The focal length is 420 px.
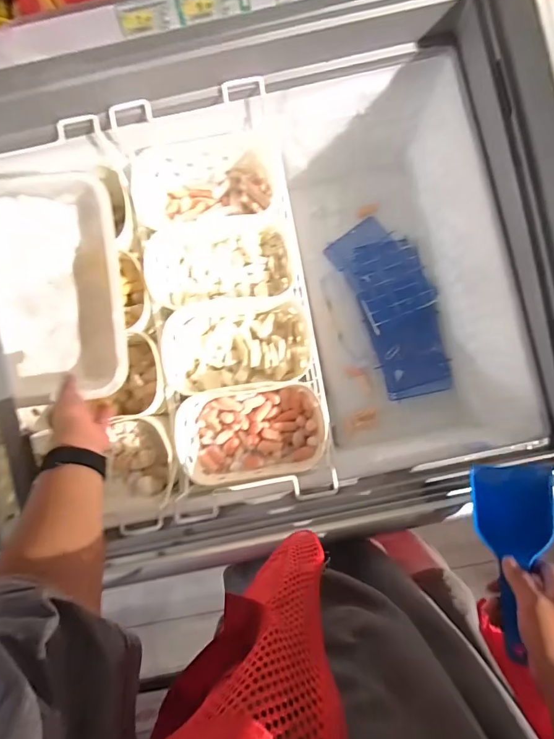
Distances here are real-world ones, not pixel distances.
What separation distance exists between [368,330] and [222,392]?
1.281 ft

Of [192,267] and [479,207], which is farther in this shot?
[192,267]

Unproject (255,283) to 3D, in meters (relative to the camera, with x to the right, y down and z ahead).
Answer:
(-0.040, -0.163, 0.813)

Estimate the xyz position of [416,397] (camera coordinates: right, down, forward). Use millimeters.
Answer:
(319, 64, 942)

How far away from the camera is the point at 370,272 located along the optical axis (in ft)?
3.320

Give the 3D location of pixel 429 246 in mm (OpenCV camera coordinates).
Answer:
(344, -275, 939)

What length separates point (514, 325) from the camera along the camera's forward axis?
66.9 cm

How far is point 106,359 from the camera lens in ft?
2.586

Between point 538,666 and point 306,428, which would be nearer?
point 538,666

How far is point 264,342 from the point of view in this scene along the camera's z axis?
2.594ft

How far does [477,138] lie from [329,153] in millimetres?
331

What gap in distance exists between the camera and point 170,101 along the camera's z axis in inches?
28.93

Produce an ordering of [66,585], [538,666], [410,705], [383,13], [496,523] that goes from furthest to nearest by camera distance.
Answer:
1. [383,13]
2. [496,523]
3. [538,666]
4. [66,585]
5. [410,705]

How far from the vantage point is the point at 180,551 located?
61.0cm

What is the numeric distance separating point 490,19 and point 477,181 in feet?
0.713

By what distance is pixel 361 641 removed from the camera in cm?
37.6

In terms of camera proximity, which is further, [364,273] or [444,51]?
[364,273]

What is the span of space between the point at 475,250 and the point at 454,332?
20.0 centimetres

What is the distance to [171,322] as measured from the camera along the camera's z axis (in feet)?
2.542

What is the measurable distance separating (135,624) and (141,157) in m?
1.415

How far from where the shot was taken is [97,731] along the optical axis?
25.5 centimetres

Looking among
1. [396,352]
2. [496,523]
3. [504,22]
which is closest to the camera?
[496,523]

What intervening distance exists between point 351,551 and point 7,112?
88.1 centimetres
